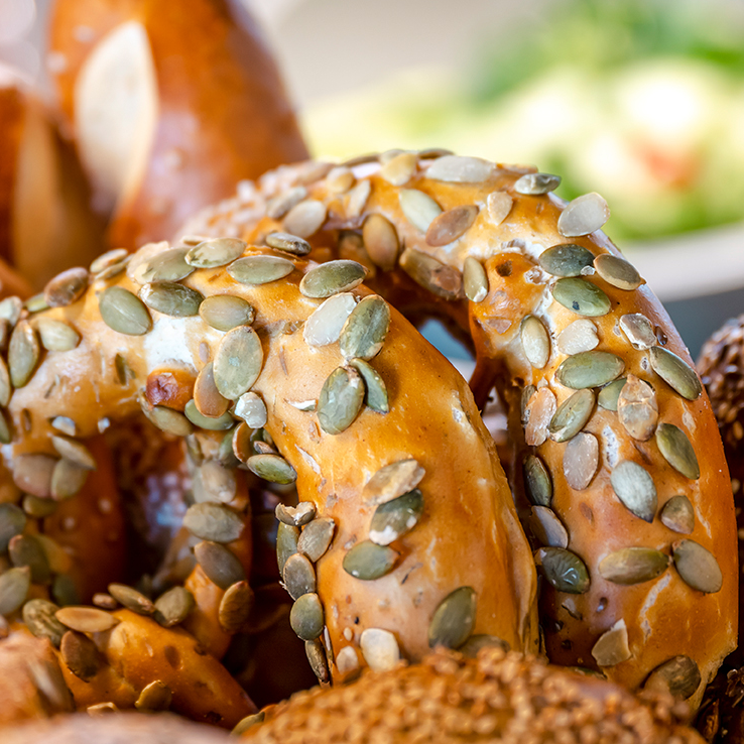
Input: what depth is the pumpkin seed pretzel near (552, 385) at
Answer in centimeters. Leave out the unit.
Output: 32.3
